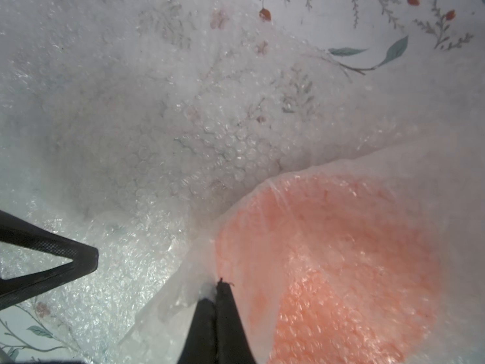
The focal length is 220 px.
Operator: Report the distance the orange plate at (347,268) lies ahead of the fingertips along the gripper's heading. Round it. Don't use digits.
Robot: Six centimetres
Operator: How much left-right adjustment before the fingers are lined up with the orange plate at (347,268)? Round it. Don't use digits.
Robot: Right ten centimetres
